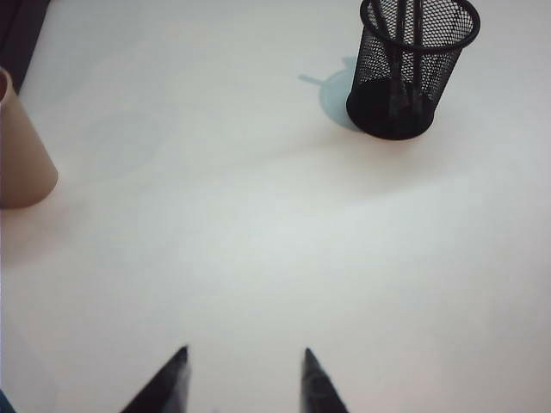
I want to touch the pen container located at column 393, row 58. How should I move, in my own frame? 8.9 cm to the right, 3.5 cm up and 24.7 cm forward
Must the jaws be moved left so they line up with the beige cup? Reply YES or NO. YES
Along the direction of approach, how far does the beige cup lie ahead of the tips? roughly 20.4 cm
